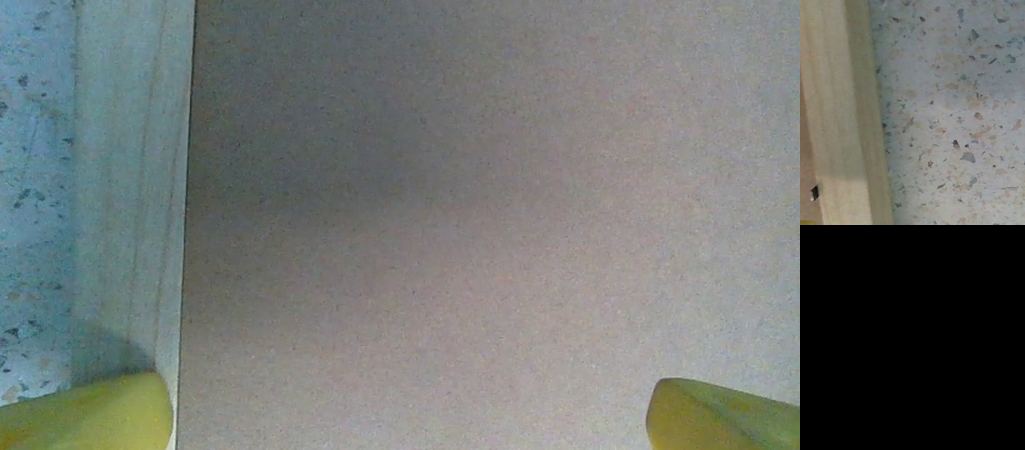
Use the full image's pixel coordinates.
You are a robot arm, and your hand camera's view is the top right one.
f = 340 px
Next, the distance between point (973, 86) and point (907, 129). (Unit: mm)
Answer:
30mm
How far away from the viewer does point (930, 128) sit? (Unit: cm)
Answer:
13.1cm
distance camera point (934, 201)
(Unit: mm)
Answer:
135mm
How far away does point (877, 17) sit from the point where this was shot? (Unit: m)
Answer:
0.128m
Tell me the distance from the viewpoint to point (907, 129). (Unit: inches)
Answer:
5.2in
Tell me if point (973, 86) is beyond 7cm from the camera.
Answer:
Yep
